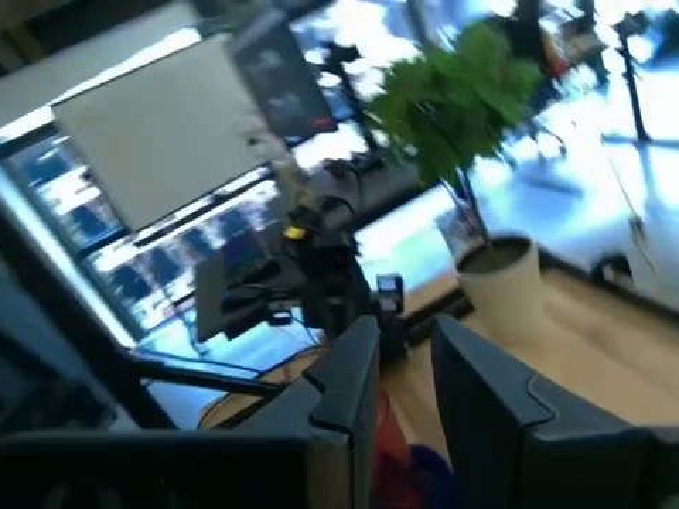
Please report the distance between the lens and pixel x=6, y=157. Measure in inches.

approx. 127.2 in

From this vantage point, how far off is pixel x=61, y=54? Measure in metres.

approx. 3.151 m

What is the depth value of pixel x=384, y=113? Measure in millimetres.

approx. 596 mm

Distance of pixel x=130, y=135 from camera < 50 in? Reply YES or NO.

NO

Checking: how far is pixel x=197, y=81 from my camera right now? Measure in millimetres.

approx. 3191 mm

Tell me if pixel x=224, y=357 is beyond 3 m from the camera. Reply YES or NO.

NO

